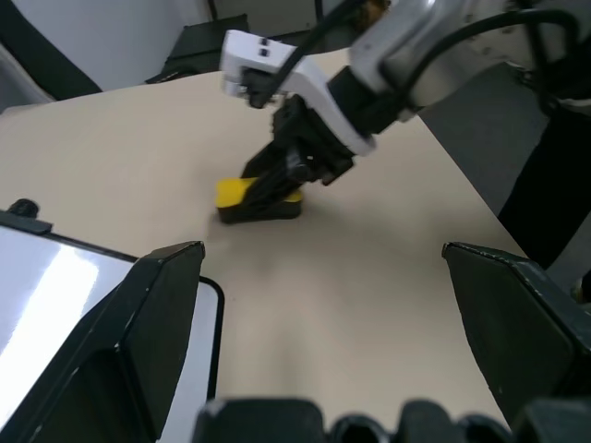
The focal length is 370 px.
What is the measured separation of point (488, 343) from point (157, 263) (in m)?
0.074

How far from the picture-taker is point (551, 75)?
0.193 m

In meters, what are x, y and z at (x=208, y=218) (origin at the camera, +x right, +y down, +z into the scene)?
(-0.074, -0.005, 0.314)

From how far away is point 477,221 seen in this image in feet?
0.879

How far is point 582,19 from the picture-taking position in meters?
0.172

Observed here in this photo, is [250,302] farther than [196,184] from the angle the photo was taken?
No

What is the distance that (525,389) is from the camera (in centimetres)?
6.8

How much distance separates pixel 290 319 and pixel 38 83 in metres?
0.682

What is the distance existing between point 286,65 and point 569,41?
0.463 ft

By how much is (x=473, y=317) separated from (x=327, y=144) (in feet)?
0.556

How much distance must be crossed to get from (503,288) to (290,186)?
19.8cm

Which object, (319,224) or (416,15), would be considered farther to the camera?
(319,224)

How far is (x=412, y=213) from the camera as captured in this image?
28.2 centimetres

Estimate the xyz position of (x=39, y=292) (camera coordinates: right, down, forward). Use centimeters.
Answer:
(-13.2, 3.5, 18.7)

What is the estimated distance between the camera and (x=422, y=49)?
0.648 ft

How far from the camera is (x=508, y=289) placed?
0.074 meters

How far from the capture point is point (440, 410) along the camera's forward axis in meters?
0.053

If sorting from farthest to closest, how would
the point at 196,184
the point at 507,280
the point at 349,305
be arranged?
the point at 196,184 > the point at 349,305 > the point at 507,280

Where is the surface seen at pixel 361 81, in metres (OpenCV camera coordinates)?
(0.041, -0.087, 0.220)

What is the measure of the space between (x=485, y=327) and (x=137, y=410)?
0.244 feet

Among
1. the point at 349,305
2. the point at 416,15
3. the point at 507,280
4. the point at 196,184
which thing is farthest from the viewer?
the point at 196,184

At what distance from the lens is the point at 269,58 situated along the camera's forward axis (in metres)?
0.205

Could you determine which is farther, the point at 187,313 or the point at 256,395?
the point at 256,395
